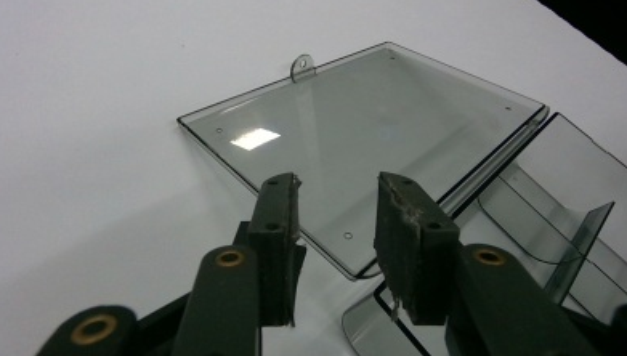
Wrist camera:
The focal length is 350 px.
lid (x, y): <371, 114>
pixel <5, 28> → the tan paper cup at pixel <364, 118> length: Tan paper cup not found.
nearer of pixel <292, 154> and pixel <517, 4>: Pixel <292, 154>.
